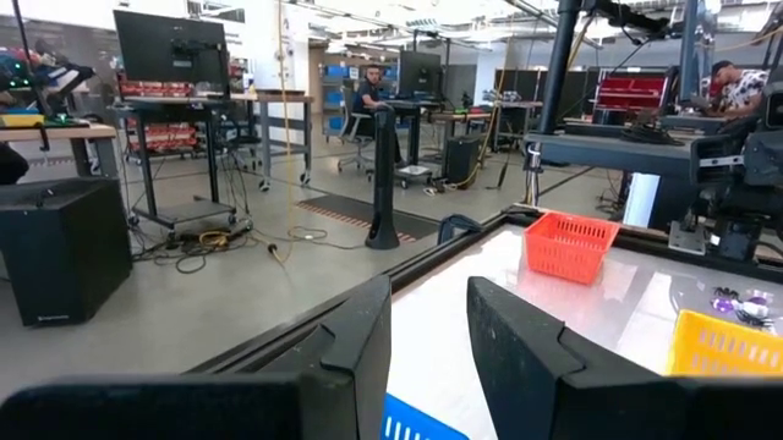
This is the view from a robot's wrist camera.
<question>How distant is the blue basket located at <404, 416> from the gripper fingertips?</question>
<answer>6.5 inches.</answer>
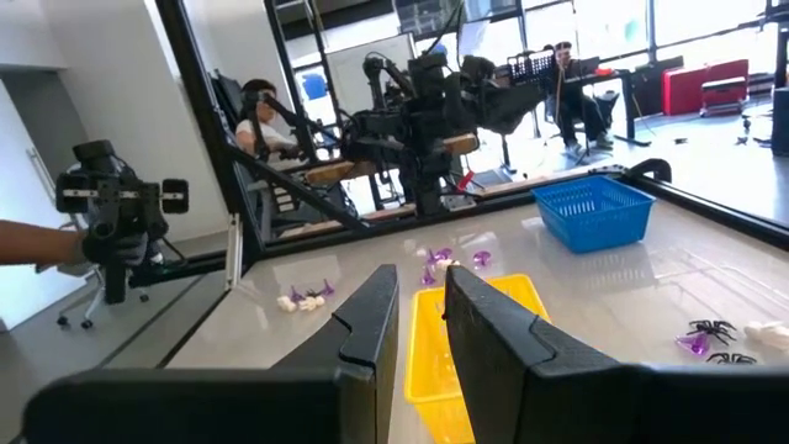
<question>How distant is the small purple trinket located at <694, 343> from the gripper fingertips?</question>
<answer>12.4 inches.</answer>
